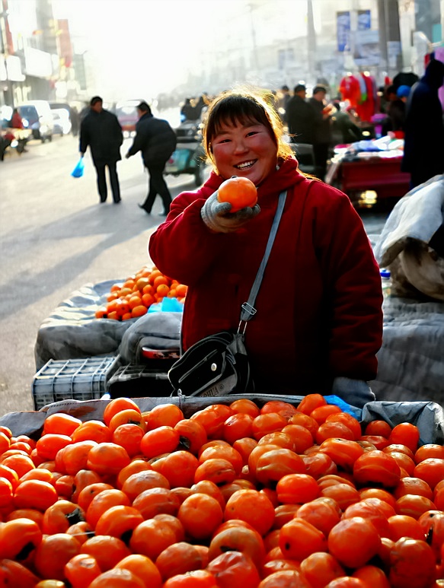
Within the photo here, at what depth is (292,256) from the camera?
8.79 ft

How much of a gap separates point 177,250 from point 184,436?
2.33 ft

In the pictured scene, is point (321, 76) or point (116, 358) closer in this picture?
point (116, 358)

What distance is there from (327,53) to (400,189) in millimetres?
57937

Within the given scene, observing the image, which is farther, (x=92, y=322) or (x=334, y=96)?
(x=334, y=96)

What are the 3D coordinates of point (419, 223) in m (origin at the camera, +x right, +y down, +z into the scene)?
(1.18, -0.42, 4.45)

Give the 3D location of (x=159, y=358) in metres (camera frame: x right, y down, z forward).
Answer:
(-0.34, 0.35, 4.08)

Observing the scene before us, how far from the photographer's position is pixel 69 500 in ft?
6.57

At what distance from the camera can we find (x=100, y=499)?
70.4 inches

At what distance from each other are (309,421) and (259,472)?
1.13 ft

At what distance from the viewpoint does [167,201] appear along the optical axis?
13.0m

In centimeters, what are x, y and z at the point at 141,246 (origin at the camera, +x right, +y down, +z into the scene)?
(-113, -66, 1046)

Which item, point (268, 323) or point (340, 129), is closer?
point (268, 323)

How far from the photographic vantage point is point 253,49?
69938 millimetres

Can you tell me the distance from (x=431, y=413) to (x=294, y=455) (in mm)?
572

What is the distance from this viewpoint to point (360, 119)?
2211 centimetres

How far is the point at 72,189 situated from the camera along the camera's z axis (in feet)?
58.4

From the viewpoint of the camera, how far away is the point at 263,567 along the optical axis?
5.10 ft

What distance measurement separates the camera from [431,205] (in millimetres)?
4562

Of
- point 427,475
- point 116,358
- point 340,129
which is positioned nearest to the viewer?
point 427,475

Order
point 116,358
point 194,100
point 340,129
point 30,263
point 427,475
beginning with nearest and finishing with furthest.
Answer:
point 427,475
point 116,358
point 30,263
point 340,129
point 194,100

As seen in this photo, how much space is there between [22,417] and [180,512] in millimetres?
961

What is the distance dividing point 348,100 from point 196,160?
932cm
